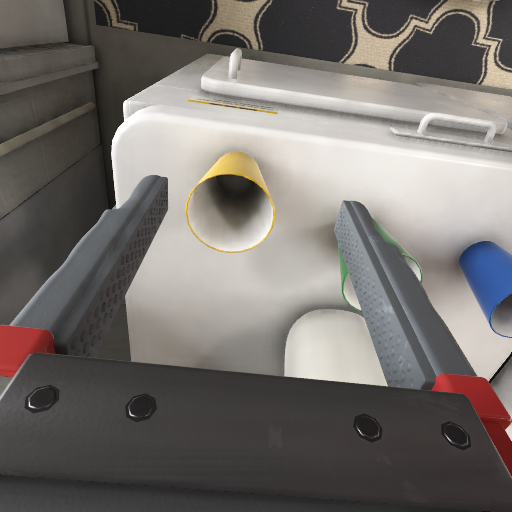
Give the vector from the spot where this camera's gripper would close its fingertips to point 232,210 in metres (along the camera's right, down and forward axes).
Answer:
(-0.028, -0.032, 0.264)

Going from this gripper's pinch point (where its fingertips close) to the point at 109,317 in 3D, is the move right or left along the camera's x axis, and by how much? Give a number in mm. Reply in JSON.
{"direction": "left", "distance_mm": 42}

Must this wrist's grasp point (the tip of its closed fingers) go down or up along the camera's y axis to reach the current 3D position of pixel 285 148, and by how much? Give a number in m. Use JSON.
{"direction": "up", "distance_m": 0.107}

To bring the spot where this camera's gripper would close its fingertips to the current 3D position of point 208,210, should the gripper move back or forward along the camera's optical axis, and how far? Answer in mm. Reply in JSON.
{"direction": "forward", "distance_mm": 237}

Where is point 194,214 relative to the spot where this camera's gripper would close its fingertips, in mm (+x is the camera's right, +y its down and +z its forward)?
(-64, -19, 203)

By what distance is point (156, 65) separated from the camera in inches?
47.31

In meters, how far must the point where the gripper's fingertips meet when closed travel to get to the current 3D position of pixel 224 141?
0.28

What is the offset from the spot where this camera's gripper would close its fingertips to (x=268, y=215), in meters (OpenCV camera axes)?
(0.014, -0.019, 0.205)

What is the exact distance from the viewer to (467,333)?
0.60m

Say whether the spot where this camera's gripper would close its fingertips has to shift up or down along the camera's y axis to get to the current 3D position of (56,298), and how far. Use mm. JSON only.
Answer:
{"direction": "down", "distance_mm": 35}

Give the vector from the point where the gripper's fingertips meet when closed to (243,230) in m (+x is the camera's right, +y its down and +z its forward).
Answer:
(-0.013, -0.005, 0.232)

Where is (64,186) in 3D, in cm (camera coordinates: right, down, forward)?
(-60.7, -22.0, 110.8)

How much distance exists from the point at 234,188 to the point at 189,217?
0.12 meters

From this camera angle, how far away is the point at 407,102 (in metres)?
0.61

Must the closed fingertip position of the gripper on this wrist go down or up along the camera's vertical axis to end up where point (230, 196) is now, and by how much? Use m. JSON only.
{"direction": "up", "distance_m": 0.053}

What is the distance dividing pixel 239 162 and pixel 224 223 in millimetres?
74

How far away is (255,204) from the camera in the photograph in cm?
42.2

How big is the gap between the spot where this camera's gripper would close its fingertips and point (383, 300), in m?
0.08

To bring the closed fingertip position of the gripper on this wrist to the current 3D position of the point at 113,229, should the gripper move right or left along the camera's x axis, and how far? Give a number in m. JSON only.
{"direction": "left", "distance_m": 0.046}

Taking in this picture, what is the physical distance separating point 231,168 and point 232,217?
0.292 ft
